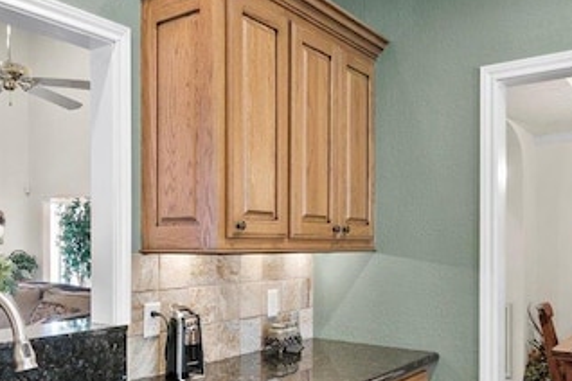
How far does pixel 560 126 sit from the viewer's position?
6.01 metres

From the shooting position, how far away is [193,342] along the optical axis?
211cm

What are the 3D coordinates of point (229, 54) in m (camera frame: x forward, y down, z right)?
(2.06, -0.46, -0.20)

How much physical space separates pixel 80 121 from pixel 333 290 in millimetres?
6433

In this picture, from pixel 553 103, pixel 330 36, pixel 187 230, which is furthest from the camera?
pixel 553 103

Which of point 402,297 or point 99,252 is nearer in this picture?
point 99,252

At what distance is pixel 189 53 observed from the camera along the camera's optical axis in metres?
2.09

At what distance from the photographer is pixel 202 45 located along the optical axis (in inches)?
80.8

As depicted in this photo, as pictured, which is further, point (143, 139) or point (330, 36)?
point (330, 36)

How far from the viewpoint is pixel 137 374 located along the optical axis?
2057 mm

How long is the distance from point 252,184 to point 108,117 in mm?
563

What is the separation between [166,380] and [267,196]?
2.55 ft

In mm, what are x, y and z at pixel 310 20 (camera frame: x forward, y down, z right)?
(2475, -680, 92)

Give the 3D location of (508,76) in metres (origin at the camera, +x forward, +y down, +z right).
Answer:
(2.61, -0.47, 0.94)

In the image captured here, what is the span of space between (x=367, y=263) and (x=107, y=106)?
1490 mm

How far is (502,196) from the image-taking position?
8.55 ft

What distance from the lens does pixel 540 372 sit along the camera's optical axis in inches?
223

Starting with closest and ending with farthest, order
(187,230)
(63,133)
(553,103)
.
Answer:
(187,230) < (553,103) < (63,133)

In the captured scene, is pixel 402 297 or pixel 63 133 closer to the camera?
pixel 402 297

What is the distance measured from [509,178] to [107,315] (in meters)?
4.94

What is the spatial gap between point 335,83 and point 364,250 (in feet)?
2.62

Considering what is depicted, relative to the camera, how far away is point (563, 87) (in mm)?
4536

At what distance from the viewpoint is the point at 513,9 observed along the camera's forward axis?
2645 millimetres
